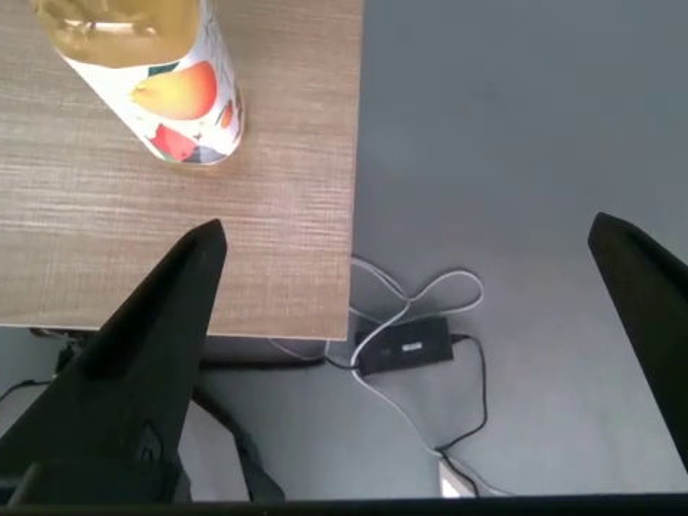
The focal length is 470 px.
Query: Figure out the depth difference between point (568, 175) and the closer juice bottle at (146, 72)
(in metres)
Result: The depth gap between the juice bottle at (146, 72) and the farther point (568, 175) is 0.923 m.
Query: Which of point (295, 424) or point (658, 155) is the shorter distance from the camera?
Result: Of point (295, 424) and point (658, 155), nearest the camera position is point (295, 424).
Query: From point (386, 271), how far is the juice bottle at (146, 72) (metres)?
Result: The actual distance between point (386, 271) and the juice bottle at (146, 72) is close to 0.864 m.
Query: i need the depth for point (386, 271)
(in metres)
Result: The estimated depth of point (386, 271) from the camera is 1.037 m.
